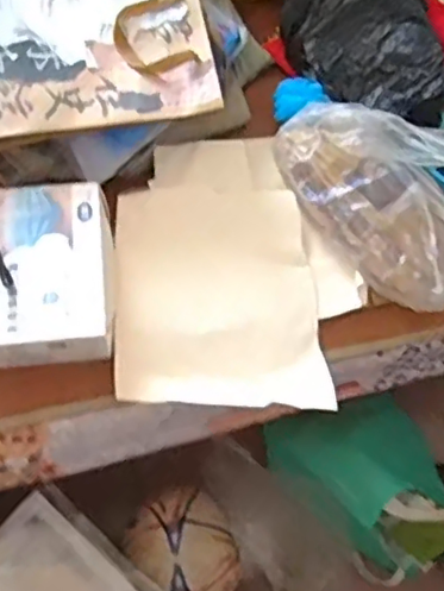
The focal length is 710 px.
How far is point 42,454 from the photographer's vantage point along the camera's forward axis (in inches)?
37.38

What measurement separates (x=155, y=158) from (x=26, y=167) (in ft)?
0.592

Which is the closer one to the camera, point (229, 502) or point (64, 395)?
point (64, 395)

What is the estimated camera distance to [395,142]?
0.938 metres

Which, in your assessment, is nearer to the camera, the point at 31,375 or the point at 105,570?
the point at 31,375

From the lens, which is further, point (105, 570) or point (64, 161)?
point (105, 570)

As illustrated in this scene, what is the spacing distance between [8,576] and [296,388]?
0.530 meters

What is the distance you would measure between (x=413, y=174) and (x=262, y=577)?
785mm

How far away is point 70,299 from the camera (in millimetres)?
841

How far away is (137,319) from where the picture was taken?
3.172ft

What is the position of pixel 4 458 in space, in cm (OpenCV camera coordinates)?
(-27.8, 20.5, 92.2)

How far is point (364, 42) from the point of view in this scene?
1.036 meters

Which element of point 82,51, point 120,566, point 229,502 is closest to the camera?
point 82,51

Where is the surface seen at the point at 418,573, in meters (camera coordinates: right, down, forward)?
(0.355, 0.500, 1.382)

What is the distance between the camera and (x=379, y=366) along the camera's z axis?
1005 millimetres

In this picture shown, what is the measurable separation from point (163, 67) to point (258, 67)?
21.1 centimetres

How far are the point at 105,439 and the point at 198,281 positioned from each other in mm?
244

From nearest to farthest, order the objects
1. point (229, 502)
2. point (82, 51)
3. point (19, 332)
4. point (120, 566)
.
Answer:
point (19, 332)
point (82, 51)
point (120, 566)
point (229, 502)

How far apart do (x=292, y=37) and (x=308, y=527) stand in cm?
89.0

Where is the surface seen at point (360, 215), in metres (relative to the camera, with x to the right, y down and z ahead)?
(0.185, -0.108, 0.955)

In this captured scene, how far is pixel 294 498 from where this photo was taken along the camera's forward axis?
1395mm

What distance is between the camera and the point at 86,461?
1.008m

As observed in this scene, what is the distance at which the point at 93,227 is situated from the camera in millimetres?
891
